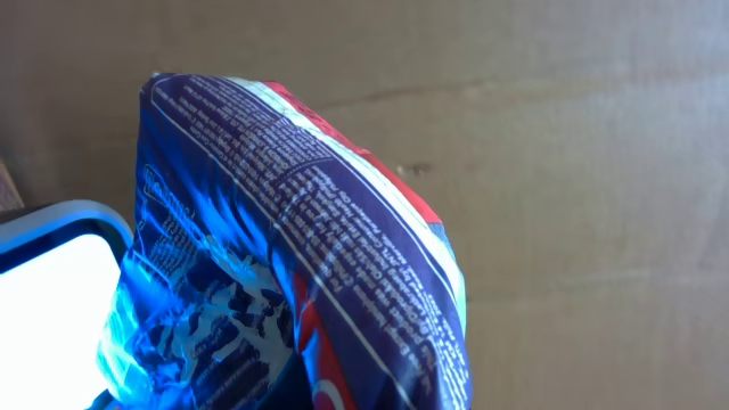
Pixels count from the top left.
Relative to pixel (256, 131), how far back does pixel (674, 272) sit? around 0.166 metres
distance from camera to pixel (665, 147)? around 0.222 metres
Ranking pixel (223, 93) and pixel (379, 98) by distance from the camera, which comes out farther? pixel (379, 98)
Can you estimate how far pixel (256, 131) is from pixel (232, 24)? around 0.154 metres
